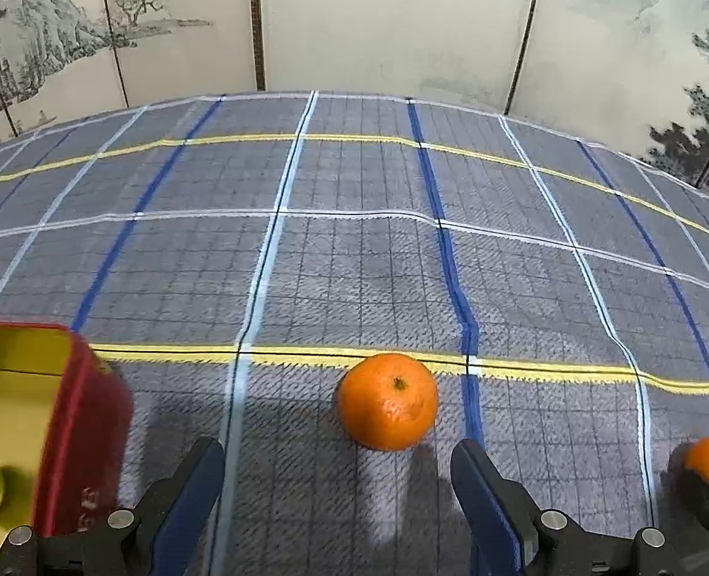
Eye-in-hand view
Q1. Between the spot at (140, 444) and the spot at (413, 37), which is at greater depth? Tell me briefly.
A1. Probably the spot at (413, 37).

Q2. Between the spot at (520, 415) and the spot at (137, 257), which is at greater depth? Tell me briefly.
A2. Probably the spot at (137, 257).

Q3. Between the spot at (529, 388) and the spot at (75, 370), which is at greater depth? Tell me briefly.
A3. Probably the spot at (529, 388).

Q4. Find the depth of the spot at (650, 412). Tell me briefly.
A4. About 6.0 inches from the camera.

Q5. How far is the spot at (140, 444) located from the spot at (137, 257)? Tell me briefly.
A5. I'd say 4.6 inches.

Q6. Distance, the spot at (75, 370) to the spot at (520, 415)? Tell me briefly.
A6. roughly 7.2 inches

